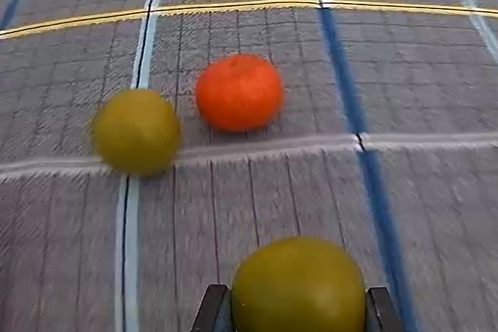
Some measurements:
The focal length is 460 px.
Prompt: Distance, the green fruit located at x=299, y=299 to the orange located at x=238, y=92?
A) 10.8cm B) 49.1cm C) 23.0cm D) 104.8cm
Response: A)

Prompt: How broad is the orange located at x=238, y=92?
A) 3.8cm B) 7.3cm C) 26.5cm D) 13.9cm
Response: A)

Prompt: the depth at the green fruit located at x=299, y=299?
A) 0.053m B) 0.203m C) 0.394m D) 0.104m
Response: D)

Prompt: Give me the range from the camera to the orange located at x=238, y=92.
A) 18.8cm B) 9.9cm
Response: A)

